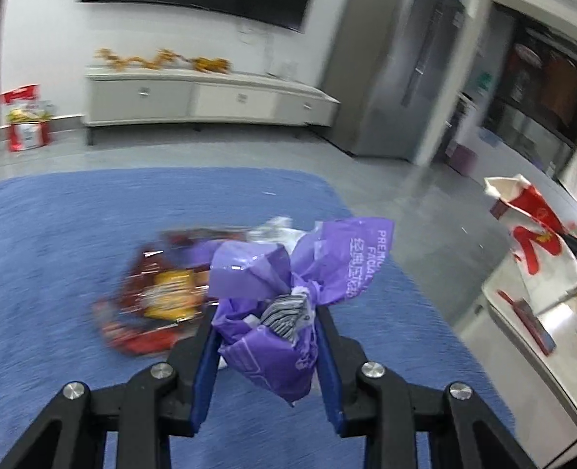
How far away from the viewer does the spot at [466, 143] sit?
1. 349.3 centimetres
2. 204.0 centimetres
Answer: 1. 349.3 centimetres
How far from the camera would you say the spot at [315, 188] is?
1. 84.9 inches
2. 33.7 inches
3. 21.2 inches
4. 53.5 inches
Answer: 3. 21.2 inches
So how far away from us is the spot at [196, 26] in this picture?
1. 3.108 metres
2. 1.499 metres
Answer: 2. 1.499 metres
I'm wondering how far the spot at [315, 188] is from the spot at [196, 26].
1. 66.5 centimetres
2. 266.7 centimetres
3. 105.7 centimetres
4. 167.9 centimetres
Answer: 4. 167.9 centimetres
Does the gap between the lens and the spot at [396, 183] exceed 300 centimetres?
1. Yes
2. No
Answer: 2. No
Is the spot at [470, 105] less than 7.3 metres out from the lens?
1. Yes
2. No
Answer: 1. Yes
